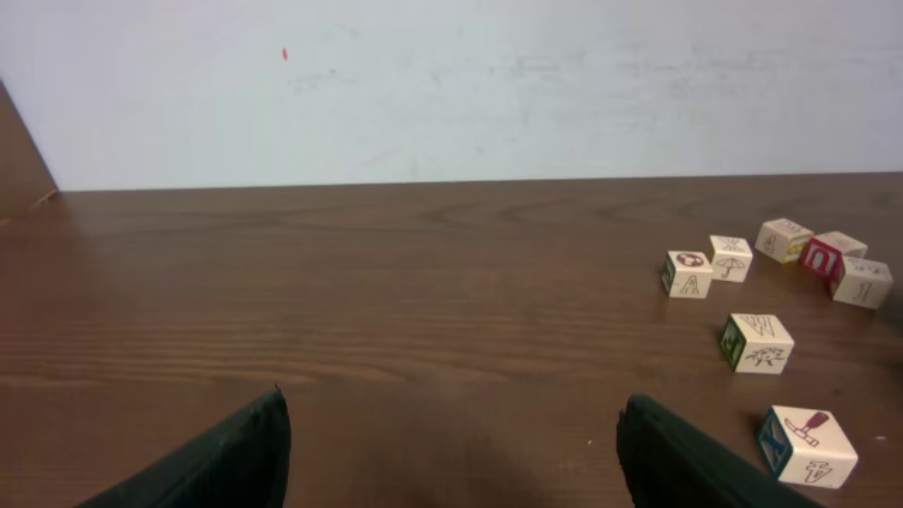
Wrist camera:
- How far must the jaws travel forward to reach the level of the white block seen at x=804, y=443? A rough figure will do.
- Estimated 4 in.
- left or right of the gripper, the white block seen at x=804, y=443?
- That's right.
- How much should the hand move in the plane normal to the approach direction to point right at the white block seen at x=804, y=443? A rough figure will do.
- You'd move 7 in right and 5 in down.
